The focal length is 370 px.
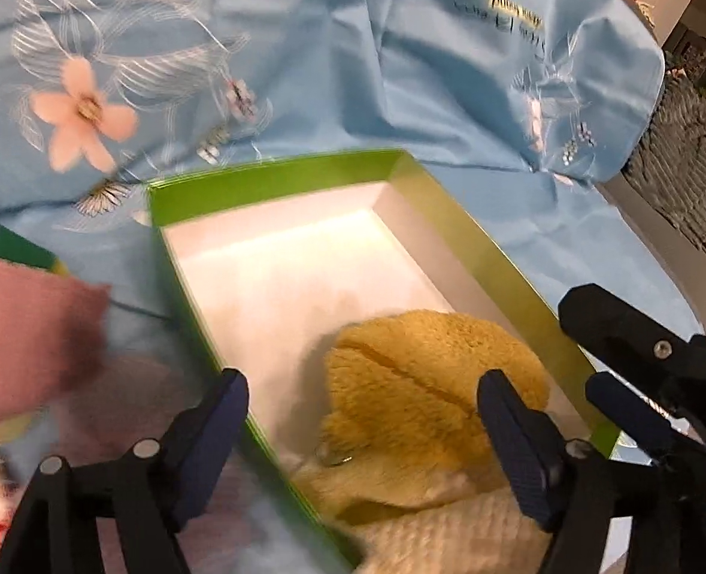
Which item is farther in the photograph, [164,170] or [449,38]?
[449,38]

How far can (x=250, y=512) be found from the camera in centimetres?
16.4

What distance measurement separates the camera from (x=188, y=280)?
0.753ft

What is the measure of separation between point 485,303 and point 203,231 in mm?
210

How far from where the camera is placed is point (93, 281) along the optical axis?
0.207 metres

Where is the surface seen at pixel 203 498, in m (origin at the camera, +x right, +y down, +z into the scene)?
(-0.037, 0.051, 0.073)

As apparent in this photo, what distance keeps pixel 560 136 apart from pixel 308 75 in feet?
1.431

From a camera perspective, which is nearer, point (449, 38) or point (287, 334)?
point (287, 334)

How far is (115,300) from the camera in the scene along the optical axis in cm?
20.2

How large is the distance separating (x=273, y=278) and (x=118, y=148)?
163 millimetres

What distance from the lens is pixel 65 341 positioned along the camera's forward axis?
0.404ft

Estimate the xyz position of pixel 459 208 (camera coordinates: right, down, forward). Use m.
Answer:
(0.079, -0.059, 0.262)

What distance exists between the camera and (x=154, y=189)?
0.571 ft

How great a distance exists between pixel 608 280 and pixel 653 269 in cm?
19.5

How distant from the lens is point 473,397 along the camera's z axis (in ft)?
0.535

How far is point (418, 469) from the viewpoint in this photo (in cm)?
15.3

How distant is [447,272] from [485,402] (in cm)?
20.0

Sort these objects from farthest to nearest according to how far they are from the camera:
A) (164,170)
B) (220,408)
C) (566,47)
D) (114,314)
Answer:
(566,47), (164,170), (114,314), (220,408)

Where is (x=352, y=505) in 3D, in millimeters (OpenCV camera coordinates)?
(-1, 108, 159)

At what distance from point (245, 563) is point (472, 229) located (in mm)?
262

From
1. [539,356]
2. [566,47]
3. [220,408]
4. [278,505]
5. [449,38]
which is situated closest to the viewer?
[220,408]

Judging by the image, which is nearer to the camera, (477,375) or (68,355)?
(68,355)

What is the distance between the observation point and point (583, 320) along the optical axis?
0.097 m
